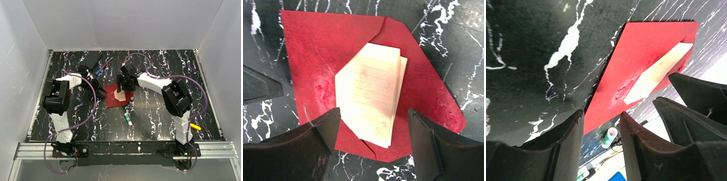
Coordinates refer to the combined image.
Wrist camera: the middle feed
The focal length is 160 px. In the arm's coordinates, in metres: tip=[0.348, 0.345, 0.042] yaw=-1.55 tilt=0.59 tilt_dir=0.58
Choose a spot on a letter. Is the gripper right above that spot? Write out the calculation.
Letter: at (370, 94)
Going straight down, the gripper lands at: (379, 103)
Gap right in the image ≈ -0.009 m
Gap up in the image ≈ 0.007 m
Image right, in the arm's axes = (cos(yaw), sin(yaw)) = (cos(-1.55), sin(-1.55)) = (0.021, -1.000)
Image up, in the arm's axes = (-sin(yaw), cos(yaw)) = (1.000, 0.021)
Move = gap right × image right + gap up × image up = -0.009 × (0.021, -1.000) + 0.007 × (1.000, 0.021) = (0.007, 0.009) m
New position = tip + move = (0.348, 0.345) + (0.007, 0.009) = (0.355, 0.354) m
Distance to move = √(0.007² + 0.009²) = 0.011 m
Lined up (within 0.02 m)? 0.011 < 0.02, so yes
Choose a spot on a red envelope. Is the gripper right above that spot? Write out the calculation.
Red envelope: at (312, 45)
Going straight down, the gripper lands at: (379, 103)
Gap right in the image ≈ -0.072 m
Gap up in the image ≈ 0.054 m
Image right, in the arm's axes = (cos(yaw), sin(yaw)) = (cos(-1.55), sin(-1.55)) = (0.021, -1.000)
Image up, in the arm's axes = (-sin(yaw), cos(yaw)) = (1.000, 0.021)
Move = gap right × image right + gap up × image up = -0.072 × (0.021, -1.000) + 0.054 × (1.000, 0.021) = (0.052, 0.073) m
New position = tip + move = (0.348, 0.345) + (0.052, 0.073) = (0.400, 0.418) m
Distance to move = √(0.052² + 0.073²) = 0.090 m
Lined up (within 0.02 m)? 0.090 ≥ 0.02, so no
